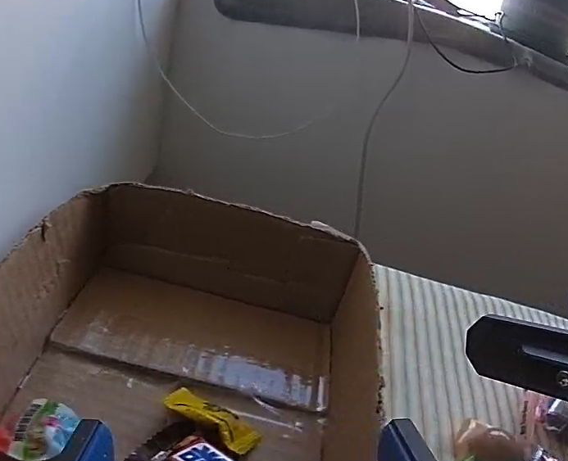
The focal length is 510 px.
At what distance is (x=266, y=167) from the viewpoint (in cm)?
71.9

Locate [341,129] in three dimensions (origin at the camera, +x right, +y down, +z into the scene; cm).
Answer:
(7.9, -13.9, 68.2)

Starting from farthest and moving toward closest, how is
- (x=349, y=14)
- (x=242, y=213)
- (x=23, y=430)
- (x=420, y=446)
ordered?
(x=349, y=14) → (x=242, y=213) → (x=23, y=430) → (x=420, y=446)

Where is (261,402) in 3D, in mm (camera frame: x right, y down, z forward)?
(-11, 86, 242)

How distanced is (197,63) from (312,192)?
24.5 centimetres

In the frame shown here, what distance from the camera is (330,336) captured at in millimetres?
298

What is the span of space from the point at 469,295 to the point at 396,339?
0.106 metres

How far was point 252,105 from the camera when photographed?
681 mm

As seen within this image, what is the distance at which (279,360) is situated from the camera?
0.892 feet

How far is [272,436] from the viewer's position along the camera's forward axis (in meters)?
0.227

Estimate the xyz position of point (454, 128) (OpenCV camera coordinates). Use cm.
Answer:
(23.5, -14.4, 66.3)

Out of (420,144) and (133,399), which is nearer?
(133,399)

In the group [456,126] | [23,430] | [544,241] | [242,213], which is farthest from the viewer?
[544,241]

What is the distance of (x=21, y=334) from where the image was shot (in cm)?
21.7

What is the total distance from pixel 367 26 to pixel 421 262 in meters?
0.359

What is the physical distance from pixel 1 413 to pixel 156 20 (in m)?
0.490

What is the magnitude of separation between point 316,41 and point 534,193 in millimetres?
382

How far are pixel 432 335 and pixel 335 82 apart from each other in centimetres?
42.3

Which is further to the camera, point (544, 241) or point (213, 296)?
point (544, 241)

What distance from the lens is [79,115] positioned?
420 millimetres

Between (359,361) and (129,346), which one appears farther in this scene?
(129,346)

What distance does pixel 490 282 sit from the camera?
76.2cm

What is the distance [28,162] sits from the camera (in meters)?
0.345
